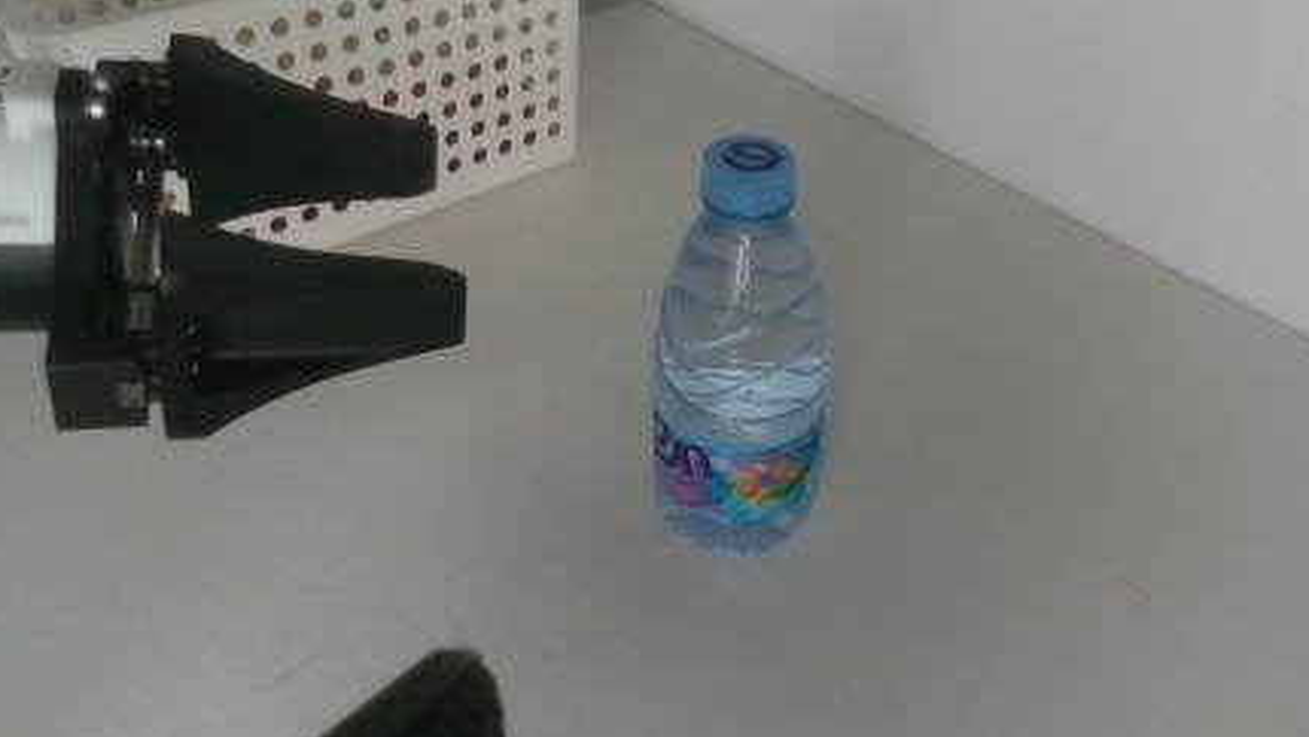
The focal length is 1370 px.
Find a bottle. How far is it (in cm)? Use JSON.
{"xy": [744, 360], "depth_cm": 46.2}
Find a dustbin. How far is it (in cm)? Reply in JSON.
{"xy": [342, 10], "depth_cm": 58.6}
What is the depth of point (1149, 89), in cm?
67.2
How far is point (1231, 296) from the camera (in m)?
0.695
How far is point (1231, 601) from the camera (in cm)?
52.6
